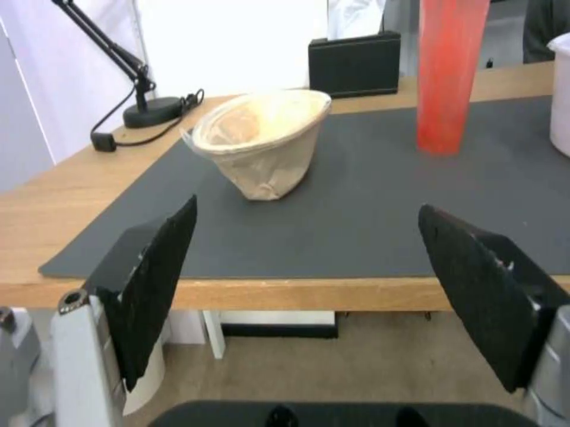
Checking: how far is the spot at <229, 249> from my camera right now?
27.6 cm.
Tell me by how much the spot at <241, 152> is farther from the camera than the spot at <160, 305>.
16.8 cm.
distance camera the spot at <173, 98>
72.8 cm.
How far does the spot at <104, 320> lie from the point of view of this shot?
7.4 cm.
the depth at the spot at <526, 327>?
7.4 cm.
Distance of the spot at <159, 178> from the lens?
42.3 cm.
